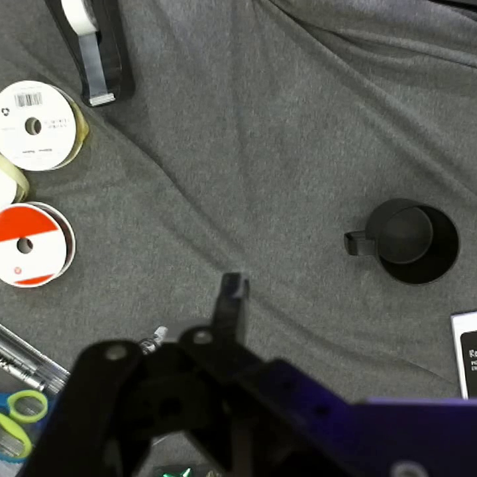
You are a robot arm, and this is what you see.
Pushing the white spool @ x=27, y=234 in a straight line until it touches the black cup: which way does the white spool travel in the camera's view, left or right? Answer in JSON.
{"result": "right"}
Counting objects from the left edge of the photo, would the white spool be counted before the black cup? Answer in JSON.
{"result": "yes"}
